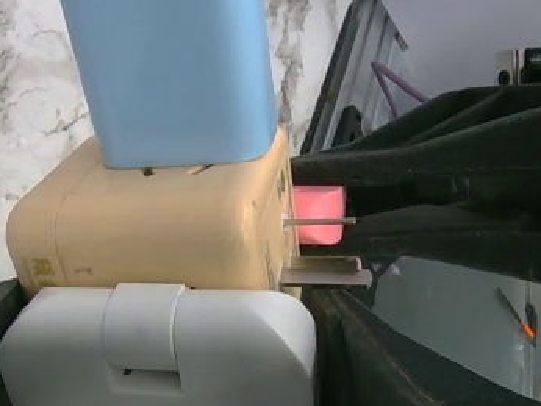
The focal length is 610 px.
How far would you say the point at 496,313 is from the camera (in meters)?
0.907

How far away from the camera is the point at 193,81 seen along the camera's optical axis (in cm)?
12.9

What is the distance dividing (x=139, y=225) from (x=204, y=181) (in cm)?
1.6

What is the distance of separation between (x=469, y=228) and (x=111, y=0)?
0.403ft

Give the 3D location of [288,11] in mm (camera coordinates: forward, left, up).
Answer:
(618, -16, 189)

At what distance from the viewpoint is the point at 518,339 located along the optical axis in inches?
37.98

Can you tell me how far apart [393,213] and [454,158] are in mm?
28

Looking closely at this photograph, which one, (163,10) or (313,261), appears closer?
(163,10)

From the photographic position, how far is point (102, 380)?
11.7 cm

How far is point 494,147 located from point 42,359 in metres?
0.135

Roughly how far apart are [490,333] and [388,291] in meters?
0.302

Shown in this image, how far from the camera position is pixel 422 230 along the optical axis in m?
0.194

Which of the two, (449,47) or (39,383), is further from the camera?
(449,47)

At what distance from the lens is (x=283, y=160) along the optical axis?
15.2 centimetres

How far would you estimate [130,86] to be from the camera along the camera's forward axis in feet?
0.424

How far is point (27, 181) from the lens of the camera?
0.323 metres

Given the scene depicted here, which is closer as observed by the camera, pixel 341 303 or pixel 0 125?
pixel 341 303

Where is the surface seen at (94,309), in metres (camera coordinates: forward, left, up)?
(0.117, 0.034, -0.021)

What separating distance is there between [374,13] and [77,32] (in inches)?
27.53

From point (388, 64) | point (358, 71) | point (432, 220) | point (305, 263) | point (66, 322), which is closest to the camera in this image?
point (66, 322)

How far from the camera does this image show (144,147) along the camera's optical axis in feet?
0.441

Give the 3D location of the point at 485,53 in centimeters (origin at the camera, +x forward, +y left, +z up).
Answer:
(81.6, -27.0, 18.9)

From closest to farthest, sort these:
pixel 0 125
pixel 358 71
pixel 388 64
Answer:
pixel 0 125 < pixel 358 71 < pixel 388 64
